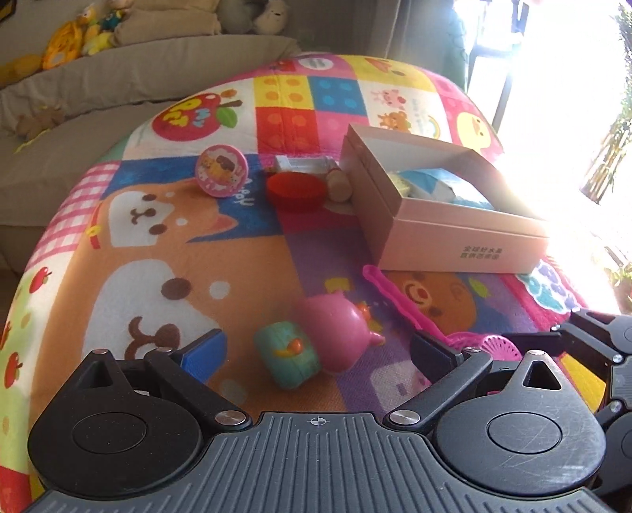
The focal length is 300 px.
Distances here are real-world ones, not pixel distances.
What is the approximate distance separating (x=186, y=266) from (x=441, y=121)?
1.874 ft

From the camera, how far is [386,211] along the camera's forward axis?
22.3 cm

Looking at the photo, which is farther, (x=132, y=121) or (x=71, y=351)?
(x=132, y=121)

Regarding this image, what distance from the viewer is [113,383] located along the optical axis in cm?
6.4

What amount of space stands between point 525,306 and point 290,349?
23.8 cm

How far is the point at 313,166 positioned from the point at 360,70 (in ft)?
1.090

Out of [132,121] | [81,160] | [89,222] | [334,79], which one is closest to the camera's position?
[89,222]

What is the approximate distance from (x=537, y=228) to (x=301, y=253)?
0.766 feet

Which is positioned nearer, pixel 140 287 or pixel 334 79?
pixel 140 287

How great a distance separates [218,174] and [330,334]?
217 millimetres

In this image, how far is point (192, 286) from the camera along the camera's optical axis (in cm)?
20.3

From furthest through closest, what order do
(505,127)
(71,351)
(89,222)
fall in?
1. (505,127)
2. (89,222)
3. (71,351)

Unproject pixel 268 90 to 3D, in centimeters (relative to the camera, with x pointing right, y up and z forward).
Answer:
(-8.3, 29.0, 43.7)

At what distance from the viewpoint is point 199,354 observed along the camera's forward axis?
109mm

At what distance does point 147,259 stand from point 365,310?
17.7 centimetres

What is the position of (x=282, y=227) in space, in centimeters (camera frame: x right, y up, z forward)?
(-3.2, 3.0, 27.2)

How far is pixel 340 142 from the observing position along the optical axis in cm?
45.3

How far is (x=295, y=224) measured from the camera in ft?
0.910

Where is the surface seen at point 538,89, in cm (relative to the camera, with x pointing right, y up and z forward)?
(190.8, 147.5, 166.3)

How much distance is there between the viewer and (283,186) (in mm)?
300

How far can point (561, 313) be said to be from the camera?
9.14 inches

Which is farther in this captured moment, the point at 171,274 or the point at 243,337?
the point at 171,274

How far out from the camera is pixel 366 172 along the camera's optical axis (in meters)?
0.268
